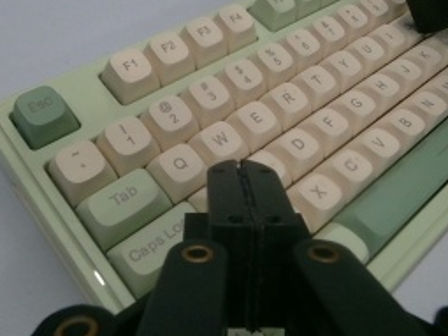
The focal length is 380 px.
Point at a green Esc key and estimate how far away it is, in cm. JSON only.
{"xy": [44, 120], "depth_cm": 13.3}
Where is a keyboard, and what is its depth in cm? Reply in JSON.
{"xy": [297, 83], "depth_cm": 16.6}
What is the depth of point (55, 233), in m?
0.123
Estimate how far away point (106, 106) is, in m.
0.150
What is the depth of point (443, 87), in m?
0.175
